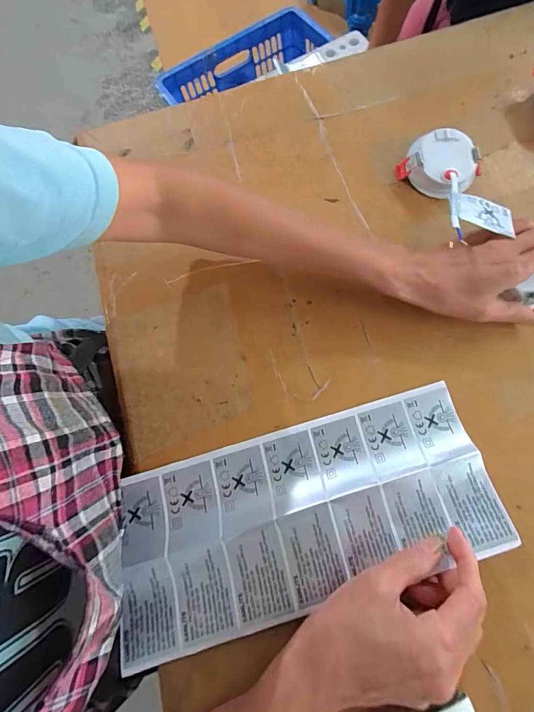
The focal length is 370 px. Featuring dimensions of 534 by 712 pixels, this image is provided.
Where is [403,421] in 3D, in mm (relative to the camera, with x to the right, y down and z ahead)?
(120, 51, 324)

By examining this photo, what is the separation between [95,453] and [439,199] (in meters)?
0.382

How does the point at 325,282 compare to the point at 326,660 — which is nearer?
the point at 326,660

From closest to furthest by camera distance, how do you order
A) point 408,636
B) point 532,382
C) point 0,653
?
point 0,653 < point 408,636 < point 532,382

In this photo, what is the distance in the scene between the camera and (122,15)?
163.7cm

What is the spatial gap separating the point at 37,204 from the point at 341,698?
0.340 meters

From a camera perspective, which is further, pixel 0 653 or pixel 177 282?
pixel 177 282

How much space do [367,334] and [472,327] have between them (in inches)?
3.81

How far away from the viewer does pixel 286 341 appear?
34.7cm

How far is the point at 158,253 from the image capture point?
392 millimetres

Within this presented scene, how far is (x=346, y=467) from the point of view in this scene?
1.059 feet

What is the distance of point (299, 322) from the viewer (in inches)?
13.76

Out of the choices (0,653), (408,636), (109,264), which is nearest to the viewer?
(0,653)

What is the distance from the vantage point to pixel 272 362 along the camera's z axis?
344mm

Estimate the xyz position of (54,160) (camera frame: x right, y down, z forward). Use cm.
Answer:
(-12.8, -12.1, 21.8)

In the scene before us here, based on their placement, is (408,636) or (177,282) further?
(177,282)

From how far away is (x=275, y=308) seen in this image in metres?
0.355

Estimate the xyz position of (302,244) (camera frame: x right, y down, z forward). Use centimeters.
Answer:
(3.1, -9.5, 29.1)

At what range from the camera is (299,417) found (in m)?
0.336

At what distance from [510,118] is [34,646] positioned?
58.2 centimetres

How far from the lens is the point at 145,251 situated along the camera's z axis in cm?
39.3

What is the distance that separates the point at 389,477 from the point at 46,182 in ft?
1.031

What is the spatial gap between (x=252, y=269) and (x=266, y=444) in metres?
0.163
